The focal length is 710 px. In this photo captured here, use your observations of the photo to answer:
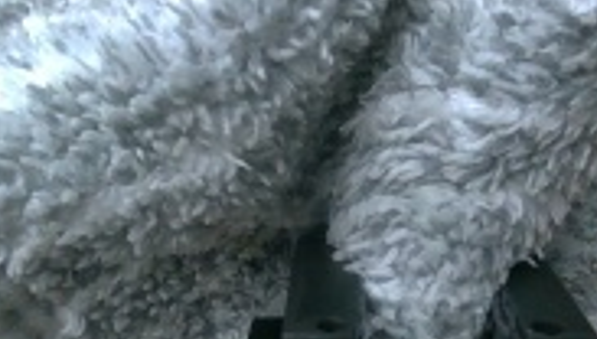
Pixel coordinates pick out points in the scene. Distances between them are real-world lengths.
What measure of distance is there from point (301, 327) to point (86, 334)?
0.100ft

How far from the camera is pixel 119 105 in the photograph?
8.2 cm

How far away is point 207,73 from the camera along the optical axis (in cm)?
8.3

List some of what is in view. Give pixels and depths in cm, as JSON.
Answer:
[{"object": "towel", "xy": [301, 73], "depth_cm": 8.6}]

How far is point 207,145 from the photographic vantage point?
0.085m

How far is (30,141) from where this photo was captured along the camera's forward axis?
3.21 inches

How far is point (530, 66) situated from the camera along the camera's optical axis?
0.082m

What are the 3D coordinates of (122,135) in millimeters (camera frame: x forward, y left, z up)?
(83, 20, 4)

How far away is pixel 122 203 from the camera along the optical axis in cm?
8.4

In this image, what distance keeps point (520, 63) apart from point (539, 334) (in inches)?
1.22

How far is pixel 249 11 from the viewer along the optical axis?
83 mm

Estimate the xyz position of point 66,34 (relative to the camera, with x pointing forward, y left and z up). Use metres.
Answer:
(0.084, 0.026, 0.015)

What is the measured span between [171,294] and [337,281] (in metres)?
0.023

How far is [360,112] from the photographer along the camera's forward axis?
9.2 centimetres

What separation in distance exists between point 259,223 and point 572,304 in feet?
0.132
